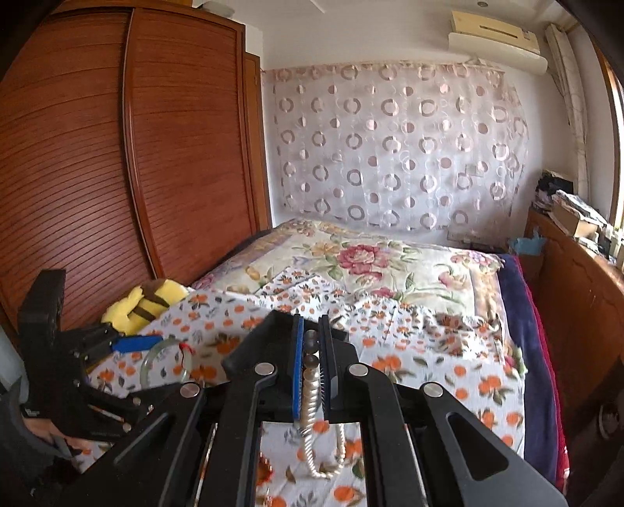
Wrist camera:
### Camera distance of the spot at [353, 93]?
A: 105.5 cm B: 161.0 cm
B

### Figure out whether the spot at [220, 301] or the spot at [371, 133] is nearer the camera.
A: the spot at [220, 301] B: the spot at [371, 133]
A

### What's the distance to the spot at [110, 333] from the camera position?
A: 7.7 cm B: 18.0 cm C: 27.5 cm D: 11.7 cm
B

